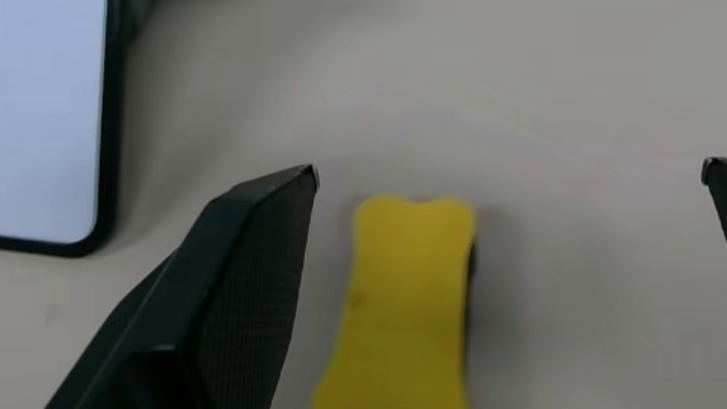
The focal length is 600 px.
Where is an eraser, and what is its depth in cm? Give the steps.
Position in the image: (401, 337)
Endpoints: (340, 325), (465, 331)
Apparent size = √((465 − 340)² + (331 − 325)²) = 125 px
Actual size ≈ 3.2 cm
Depth = focal length × actual size ÷ apparent size = 600 × 3.2 ÷ 125 = 15.4 cm
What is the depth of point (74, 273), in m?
0.167
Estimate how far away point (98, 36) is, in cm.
16.0
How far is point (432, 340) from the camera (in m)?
0.149
